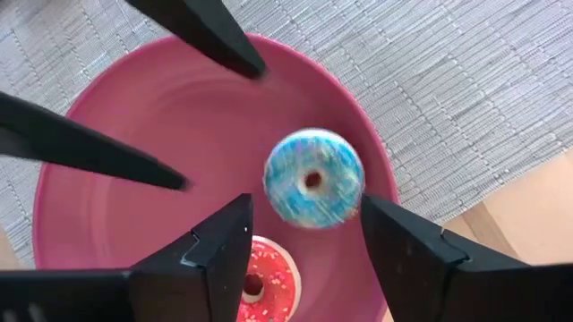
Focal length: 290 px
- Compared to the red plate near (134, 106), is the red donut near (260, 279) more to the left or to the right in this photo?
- right
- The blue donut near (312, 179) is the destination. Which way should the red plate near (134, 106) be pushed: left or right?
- right
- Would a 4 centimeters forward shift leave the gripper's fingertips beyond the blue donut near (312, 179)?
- yes
